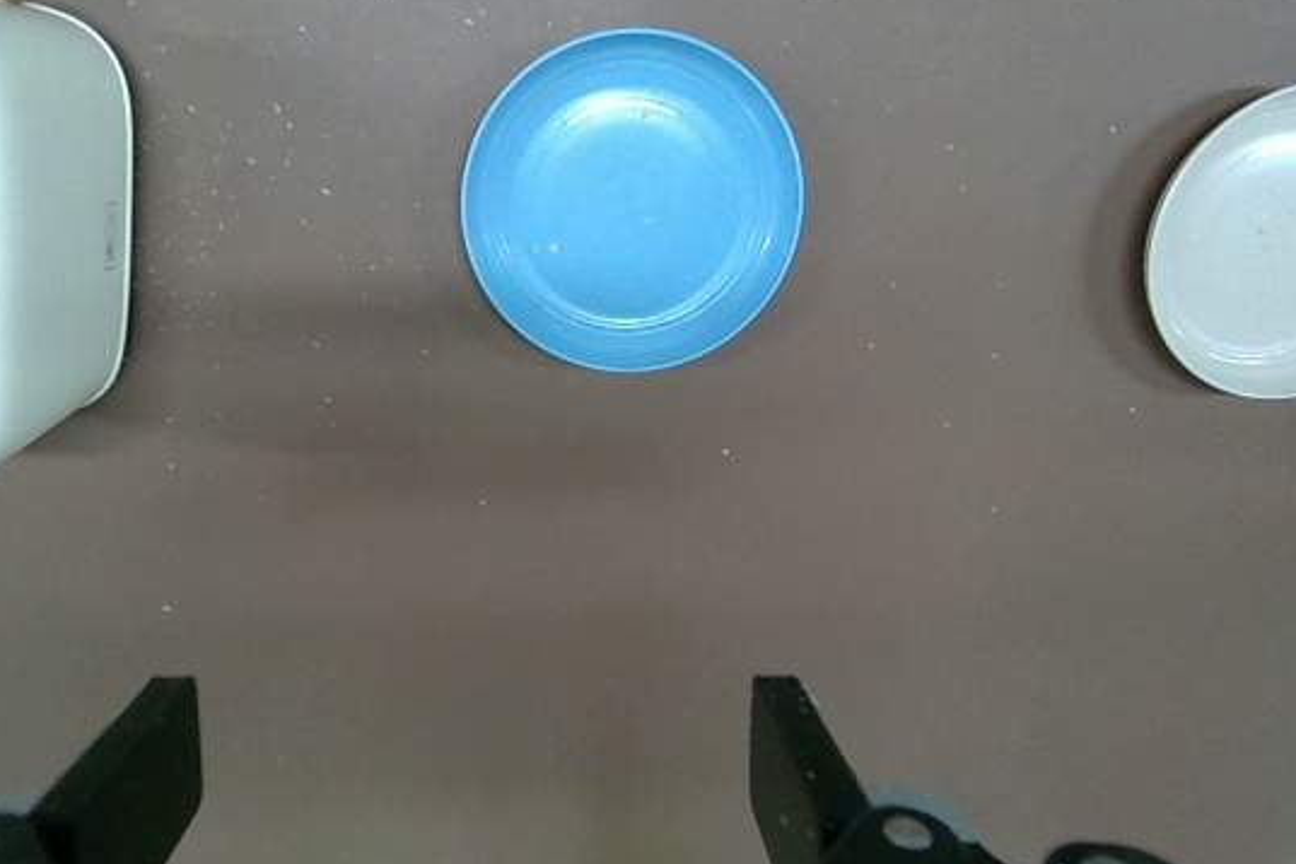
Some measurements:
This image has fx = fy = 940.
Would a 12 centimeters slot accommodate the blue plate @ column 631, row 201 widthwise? no
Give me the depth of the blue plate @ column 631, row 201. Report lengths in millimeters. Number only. 558
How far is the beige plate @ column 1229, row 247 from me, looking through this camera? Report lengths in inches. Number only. 22.8
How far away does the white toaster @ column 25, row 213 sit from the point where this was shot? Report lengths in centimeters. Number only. 41.3
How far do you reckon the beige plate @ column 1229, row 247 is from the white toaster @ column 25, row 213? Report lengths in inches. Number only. 26.8
